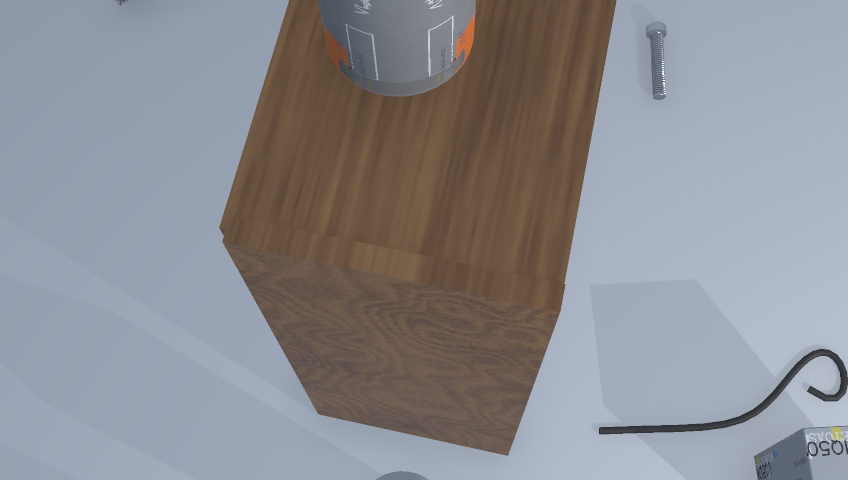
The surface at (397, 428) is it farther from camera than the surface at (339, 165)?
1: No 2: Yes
2
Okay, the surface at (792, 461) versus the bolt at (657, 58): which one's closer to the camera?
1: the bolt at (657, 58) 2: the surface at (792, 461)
2
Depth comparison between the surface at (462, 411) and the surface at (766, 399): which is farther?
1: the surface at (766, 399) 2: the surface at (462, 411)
1
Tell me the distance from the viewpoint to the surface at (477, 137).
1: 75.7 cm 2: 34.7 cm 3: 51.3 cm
3
